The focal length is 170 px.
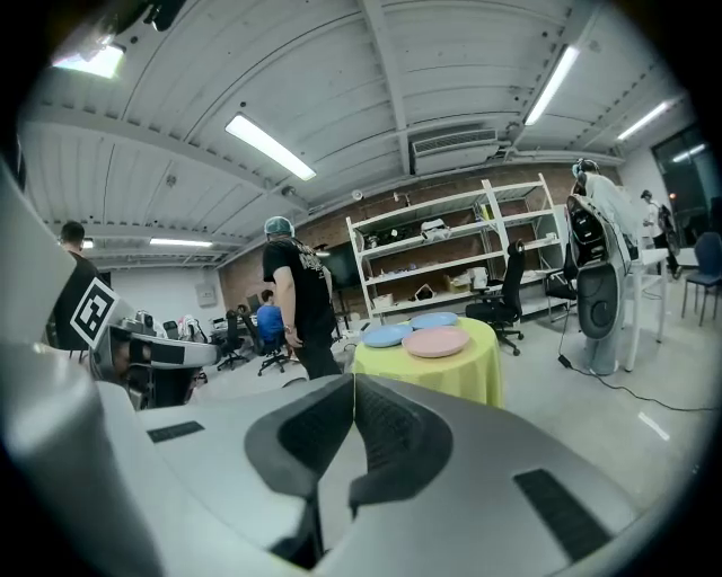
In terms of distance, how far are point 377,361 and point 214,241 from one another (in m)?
4.250

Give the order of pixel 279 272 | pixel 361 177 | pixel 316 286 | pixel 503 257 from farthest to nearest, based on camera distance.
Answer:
pixel 361 177
pixel 503 257
pixel 316 286
pixel 279 272

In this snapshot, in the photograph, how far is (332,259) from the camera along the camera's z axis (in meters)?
2.653

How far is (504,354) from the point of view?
1.323 metres

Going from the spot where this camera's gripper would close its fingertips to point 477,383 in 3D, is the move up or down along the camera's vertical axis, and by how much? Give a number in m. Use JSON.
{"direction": "down", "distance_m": 0.224}

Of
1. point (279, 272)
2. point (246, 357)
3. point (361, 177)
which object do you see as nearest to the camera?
point (279, 272)

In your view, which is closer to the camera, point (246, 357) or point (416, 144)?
point (416, 144)

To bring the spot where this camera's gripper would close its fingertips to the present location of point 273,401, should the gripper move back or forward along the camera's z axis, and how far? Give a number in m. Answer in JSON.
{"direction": "back", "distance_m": 0.040}

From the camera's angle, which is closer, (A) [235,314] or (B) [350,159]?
(B) [350,159]

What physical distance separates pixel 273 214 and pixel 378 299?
9.142 ft

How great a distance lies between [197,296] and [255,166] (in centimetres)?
415.4

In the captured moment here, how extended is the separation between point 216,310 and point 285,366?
3617 millimetres

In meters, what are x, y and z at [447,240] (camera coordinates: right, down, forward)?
(1.455, -0.835, 2.510)

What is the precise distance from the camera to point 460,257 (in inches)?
96.55

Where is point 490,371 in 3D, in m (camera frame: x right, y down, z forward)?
(0.435, 0.260, 0.446)

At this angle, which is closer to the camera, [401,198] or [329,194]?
[401,198]

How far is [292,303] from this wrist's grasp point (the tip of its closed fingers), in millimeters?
866

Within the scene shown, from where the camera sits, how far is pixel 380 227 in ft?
8.626

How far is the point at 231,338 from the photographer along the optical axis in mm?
3014

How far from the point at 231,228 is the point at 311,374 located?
377.7 centimetres

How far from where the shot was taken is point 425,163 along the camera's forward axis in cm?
209.4

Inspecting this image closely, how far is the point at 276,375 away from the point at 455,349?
8.437 feet

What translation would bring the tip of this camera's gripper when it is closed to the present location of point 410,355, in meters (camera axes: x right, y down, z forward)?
(0.193, 0.170, 0.459)

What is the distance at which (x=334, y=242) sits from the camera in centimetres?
311.6

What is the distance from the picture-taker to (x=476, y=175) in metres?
2.198

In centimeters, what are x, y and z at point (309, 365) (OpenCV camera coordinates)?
(-30.4, 47.1, 102.4)

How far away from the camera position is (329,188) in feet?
9.351
